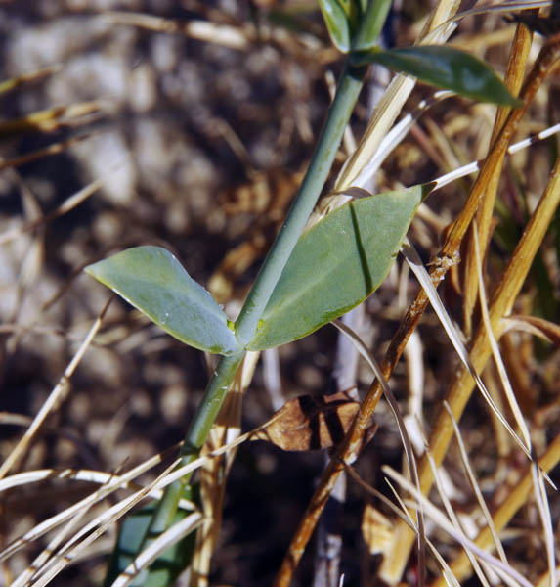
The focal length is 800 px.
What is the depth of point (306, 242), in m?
0.112
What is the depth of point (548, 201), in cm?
12.6
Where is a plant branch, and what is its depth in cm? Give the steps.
Location: (266, 287)
Opposite edges: (145, 545), (360, 67)
Apparent size = sqrt((360 - 145)**2 + (545 - 67)**2) = 524 px
Physical size ~ 7.0 cm
Depth = focal length * physical size / apparent size = 800 * 7.0 / 524 = 10.7 cm
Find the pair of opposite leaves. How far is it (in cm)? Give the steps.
Location: (297, 292)
Opposite edges: (139, 309), (400, 245)
Apparent size = sqrt((400 - 139)**2 + (309 - 245)**2) = 269 px
Physical size ~ 3.7 cm
Depth = focal length * physical size / apparent size = 800 * 3.7 / 269 = 11.0 cm
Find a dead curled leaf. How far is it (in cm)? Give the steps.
Location: (310, 422)
Opposite edges: (253, 438), (359, 408)
Apparent size = sqrt((359 - 253)**2 + (438 - 408)**2) = 110 px
Physical size ~ 1.8 cm
Depth = focal length * physical size / apparent size = 800 * 1.8 / 110 = 13.1 cm
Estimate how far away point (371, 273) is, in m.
0.108
